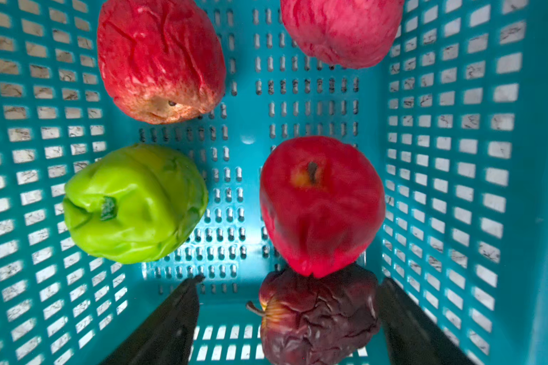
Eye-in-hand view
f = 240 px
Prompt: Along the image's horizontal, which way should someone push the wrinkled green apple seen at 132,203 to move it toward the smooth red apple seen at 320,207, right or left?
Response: Right.

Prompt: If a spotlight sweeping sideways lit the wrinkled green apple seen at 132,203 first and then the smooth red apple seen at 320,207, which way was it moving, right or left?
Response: Right.

